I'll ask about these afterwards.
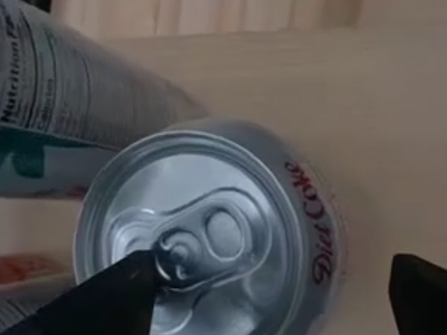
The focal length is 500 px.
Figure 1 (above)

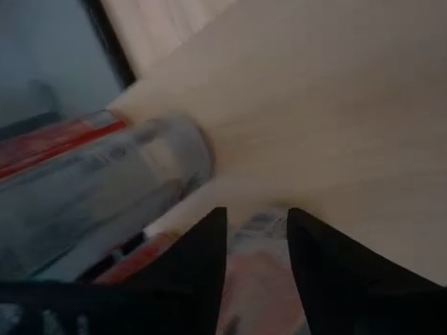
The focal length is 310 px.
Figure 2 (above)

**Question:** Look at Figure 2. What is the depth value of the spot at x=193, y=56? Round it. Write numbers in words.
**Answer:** Eighteen centimetres.

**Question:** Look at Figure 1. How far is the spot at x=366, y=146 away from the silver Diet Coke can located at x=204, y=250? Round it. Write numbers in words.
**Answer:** Thirteen centimetres.

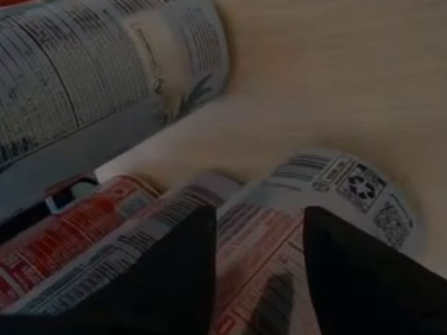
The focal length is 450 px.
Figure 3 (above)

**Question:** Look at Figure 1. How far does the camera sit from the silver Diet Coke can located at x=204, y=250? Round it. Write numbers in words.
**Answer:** Eleven centimetres.

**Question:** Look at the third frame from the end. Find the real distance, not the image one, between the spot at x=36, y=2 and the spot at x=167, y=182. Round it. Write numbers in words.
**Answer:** Thirty-eight centimetres.

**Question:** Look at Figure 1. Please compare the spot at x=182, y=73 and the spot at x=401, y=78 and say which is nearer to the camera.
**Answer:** The spot at x=401, y=78.

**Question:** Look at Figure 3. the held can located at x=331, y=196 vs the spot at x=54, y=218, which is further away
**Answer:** The spot at x=54, y=218.

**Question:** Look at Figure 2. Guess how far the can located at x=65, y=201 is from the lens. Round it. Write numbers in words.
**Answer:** Thirteen centimetres.

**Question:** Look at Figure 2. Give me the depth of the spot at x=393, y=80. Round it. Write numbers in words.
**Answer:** Twelve centimetres.

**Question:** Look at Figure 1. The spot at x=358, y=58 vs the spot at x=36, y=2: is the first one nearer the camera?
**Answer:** Yes.

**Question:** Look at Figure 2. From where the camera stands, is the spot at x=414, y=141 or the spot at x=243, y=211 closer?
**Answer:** The spot at x=414, y=141.

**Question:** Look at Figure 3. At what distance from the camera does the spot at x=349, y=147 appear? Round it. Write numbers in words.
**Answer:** Seventeen centimetres.

